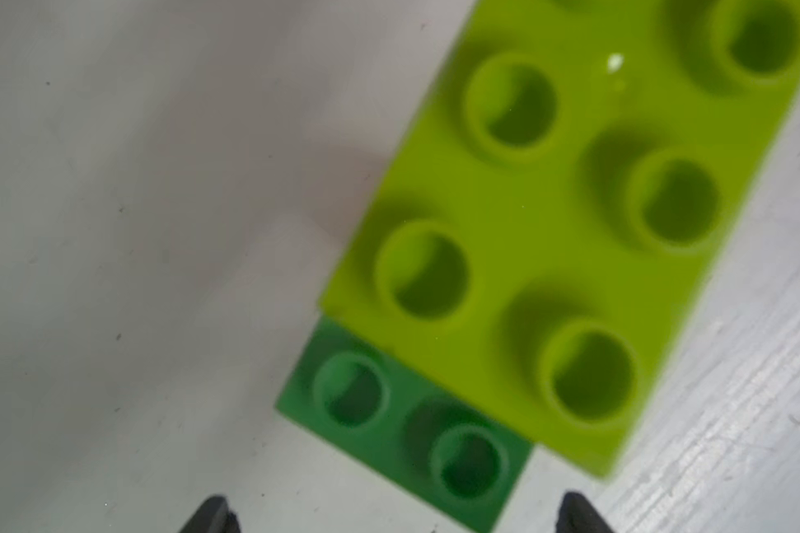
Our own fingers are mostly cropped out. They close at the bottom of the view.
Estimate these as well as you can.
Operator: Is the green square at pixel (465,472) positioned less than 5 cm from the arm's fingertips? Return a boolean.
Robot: True
